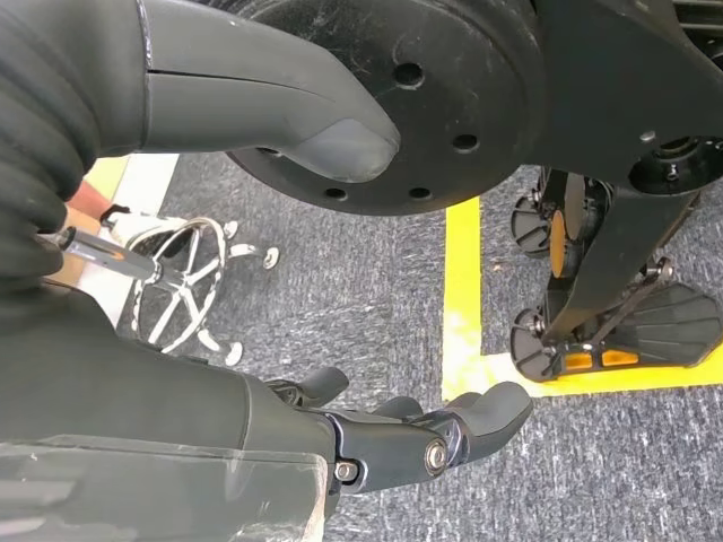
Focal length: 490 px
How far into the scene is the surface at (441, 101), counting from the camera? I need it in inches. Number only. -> 6.3
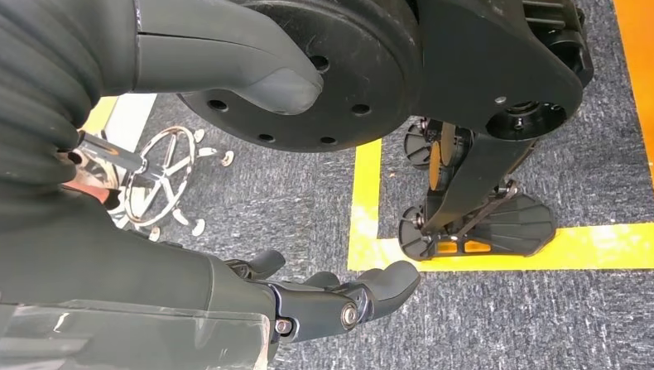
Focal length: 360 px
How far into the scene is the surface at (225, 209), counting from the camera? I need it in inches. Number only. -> 43.5
